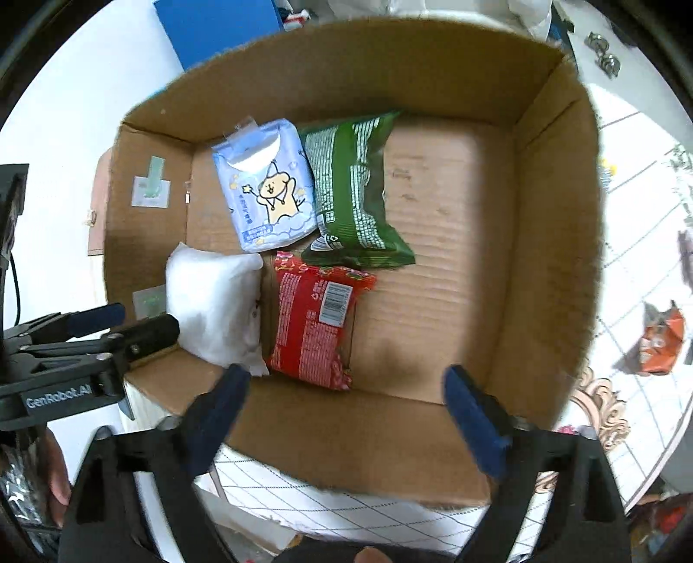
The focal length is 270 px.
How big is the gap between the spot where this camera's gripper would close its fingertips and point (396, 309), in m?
0.079

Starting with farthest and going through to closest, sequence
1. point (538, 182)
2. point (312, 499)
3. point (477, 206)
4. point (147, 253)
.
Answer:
point (312, 499)
point (147, 253)
point (477, 206)
point (538, 182)

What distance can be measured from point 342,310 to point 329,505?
280mm

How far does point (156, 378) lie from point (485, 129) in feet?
1.028

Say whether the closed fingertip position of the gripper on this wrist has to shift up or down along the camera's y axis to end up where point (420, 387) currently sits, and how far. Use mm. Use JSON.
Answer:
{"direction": "down", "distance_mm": 40}

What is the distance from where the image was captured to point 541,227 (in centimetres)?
13.3

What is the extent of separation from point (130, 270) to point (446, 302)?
0.883 feet

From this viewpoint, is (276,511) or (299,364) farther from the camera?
(276,511)

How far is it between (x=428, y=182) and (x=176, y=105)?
197 mm

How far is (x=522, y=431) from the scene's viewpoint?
0.063m

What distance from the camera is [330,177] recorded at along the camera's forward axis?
0.151 meters

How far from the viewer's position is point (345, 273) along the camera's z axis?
178 millimetres

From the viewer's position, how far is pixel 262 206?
179 millimetres

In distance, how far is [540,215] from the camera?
132 mm

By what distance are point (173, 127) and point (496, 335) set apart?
31.7cm

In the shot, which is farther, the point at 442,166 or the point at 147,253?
the point at 147,253

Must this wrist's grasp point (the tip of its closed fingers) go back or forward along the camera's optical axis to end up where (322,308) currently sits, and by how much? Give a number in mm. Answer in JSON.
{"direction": "forward", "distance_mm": 50}

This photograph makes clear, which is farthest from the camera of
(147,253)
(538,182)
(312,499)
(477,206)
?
(312,499)

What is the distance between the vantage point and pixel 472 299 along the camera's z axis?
17.9cm

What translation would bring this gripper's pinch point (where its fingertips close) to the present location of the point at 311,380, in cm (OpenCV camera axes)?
(-2.7, 2.9, 6.0)

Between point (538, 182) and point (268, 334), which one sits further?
point (268, 334)

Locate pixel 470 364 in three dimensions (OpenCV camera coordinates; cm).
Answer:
(9.7, 5.5, 18.6)

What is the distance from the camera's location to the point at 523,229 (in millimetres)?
155

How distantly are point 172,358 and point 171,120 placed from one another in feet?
0.670

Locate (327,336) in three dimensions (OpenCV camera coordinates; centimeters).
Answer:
(-1.3, 3.0, 18.1)

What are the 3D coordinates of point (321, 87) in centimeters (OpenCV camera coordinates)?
(-1.5, -13.0, 13.0)

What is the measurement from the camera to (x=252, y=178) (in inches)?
6.85
